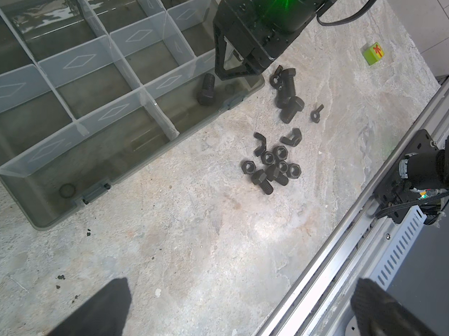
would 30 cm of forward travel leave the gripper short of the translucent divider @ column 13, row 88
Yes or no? no
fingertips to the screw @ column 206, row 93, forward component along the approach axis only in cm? 26.7 cm
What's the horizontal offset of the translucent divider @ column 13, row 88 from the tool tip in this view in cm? 22.7 cm left
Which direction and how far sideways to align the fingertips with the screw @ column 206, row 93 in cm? 5.1 cm left
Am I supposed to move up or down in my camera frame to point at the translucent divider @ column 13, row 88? up
